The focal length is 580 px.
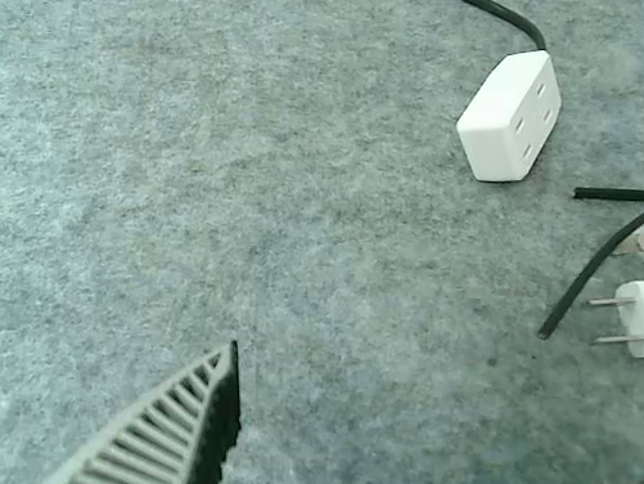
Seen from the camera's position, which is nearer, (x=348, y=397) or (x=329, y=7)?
(x=348, y=397)

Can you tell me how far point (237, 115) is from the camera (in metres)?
0.220

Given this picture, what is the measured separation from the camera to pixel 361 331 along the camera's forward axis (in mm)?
185

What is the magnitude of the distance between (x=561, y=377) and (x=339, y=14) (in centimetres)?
16.2

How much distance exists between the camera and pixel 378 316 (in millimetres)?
187

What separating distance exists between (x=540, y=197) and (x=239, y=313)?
0.109 metres

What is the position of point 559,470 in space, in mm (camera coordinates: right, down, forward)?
(68, 65, 171)

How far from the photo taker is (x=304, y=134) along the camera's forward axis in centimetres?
21.8

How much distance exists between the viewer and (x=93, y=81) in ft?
0.732

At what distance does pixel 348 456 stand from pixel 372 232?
0.073 m

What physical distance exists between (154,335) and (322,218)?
68 mm

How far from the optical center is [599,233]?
199mm

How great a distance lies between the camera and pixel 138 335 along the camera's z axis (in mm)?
181

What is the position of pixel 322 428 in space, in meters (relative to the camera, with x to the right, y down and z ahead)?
(0.000, 0.055, 0.172)

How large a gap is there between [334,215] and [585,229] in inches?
3.26

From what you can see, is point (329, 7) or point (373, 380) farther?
point (329, 7)

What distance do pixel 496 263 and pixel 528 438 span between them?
0.054 meters

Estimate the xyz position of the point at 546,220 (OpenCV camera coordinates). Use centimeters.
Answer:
(7.5, -0.7, 20.0)

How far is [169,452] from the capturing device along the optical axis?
0.291ft

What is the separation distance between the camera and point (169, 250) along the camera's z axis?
195 mm
